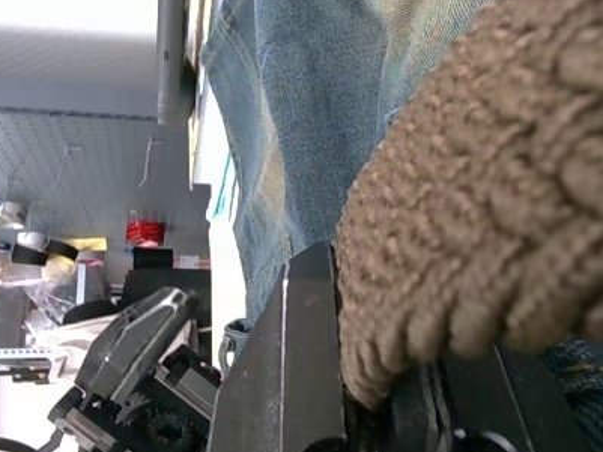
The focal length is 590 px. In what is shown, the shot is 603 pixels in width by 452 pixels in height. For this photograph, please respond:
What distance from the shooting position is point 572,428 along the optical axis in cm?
6.1

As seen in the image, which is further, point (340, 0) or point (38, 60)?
point (38, 60)

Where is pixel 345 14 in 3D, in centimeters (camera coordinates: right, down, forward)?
(1.3, -6.3, 17.1)

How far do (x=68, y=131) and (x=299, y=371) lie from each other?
3.445 ft

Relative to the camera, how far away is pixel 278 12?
0.187 metres

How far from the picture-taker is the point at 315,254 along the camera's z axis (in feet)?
0.273

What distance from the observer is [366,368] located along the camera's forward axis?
64mm

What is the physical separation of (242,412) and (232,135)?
0.265 meters

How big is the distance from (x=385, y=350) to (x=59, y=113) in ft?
3.331

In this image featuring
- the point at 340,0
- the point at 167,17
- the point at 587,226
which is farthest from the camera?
the point at 167,17

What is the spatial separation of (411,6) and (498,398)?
0.109 metres

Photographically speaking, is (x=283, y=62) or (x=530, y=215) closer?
(x=530, y=215)

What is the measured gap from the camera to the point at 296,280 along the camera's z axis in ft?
0.252

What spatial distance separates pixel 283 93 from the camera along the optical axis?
6.93 inches

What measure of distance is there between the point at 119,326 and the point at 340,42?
128mm

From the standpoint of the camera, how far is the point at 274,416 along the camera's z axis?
0.061 metres

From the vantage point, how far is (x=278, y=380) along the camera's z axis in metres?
0.065

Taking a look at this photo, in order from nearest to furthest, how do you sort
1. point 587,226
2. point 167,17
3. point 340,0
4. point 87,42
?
1. point 587,226
2. point 340,0
3. point 167,17
4. point 87,42

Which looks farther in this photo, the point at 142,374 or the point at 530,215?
the point at 142,374

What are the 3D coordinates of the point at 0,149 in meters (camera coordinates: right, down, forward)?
(-0.543, -0.139, 1.072)

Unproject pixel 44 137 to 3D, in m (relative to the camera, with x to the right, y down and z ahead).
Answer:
(-0.451, -0.156, 1.040)

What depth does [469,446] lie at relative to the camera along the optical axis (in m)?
0.060

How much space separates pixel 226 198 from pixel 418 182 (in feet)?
1.852
